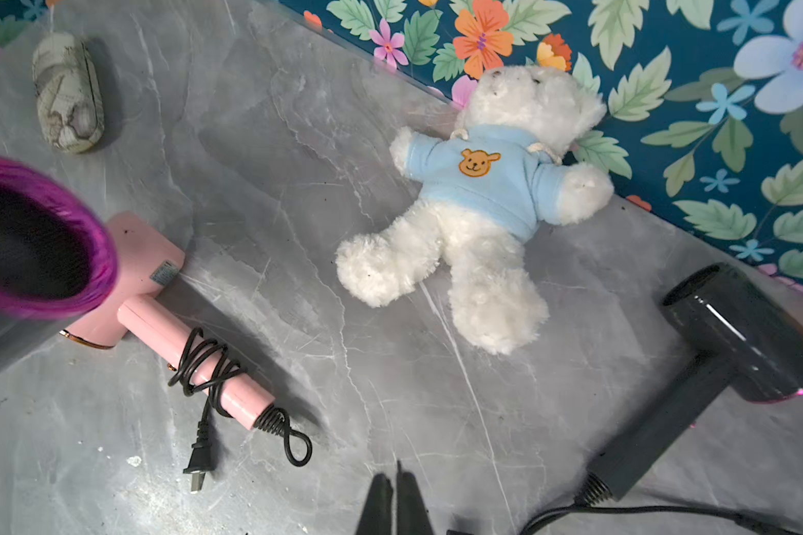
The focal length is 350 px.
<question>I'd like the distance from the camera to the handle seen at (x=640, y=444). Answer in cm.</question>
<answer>31.9 cm</answer>
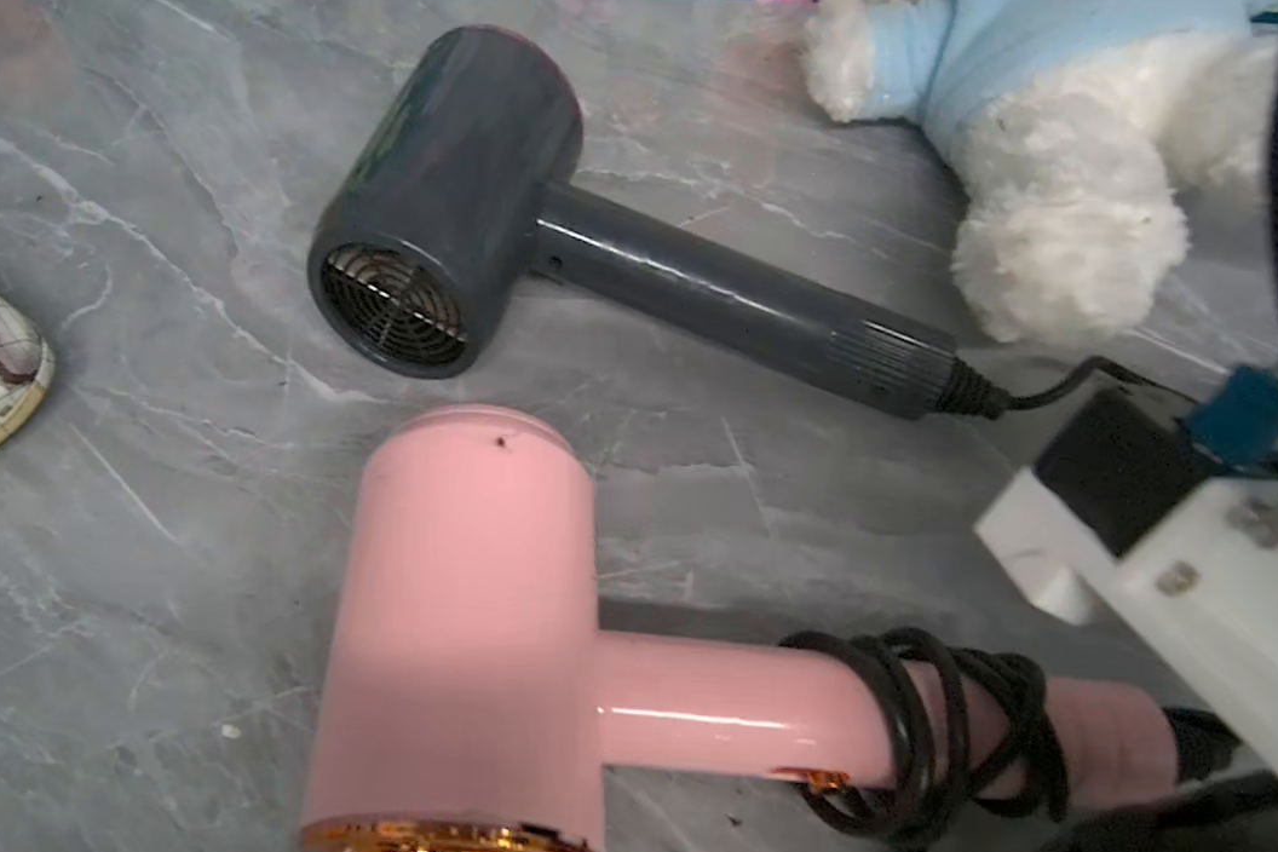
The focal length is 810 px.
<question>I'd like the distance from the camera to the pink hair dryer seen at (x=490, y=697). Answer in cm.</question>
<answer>18.5 cm</answer>
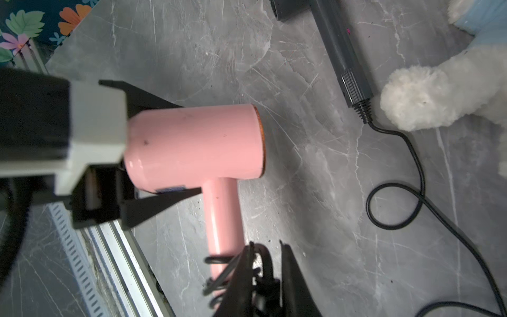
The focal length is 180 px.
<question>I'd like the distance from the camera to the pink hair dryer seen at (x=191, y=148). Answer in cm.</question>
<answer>15.0 cm</answer>
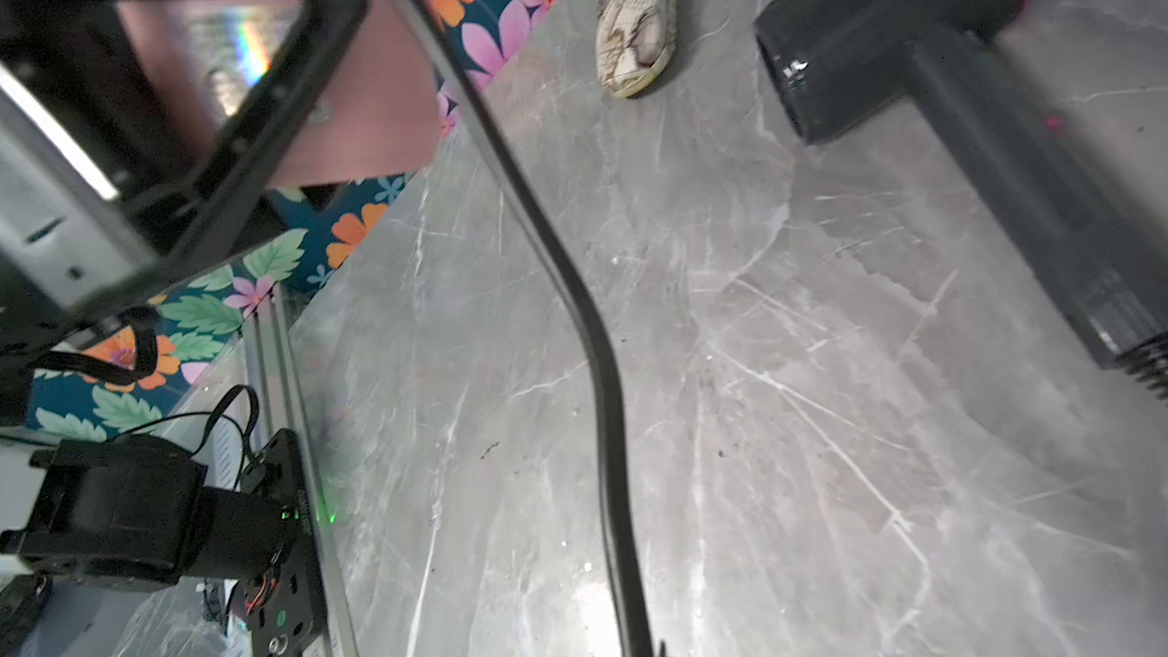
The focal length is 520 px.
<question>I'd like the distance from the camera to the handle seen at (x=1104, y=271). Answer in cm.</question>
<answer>19.5 cm</answer>
